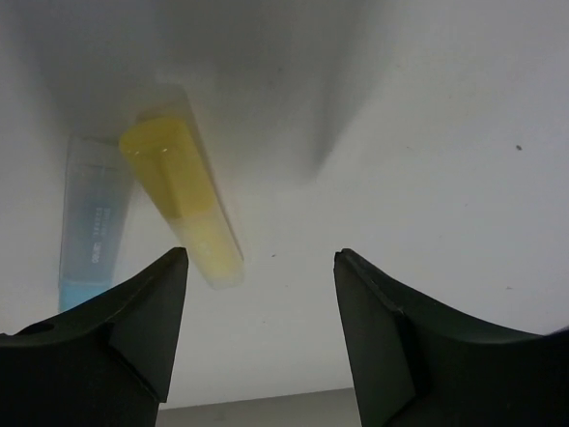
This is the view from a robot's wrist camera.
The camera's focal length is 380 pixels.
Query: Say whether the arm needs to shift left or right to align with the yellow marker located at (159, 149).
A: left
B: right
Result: A: left
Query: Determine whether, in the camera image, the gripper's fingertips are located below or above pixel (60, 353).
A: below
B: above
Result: B: above
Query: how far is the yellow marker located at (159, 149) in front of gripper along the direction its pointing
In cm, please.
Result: 2.0 centimetres
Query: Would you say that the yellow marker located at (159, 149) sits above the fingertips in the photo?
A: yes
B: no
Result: A: yes
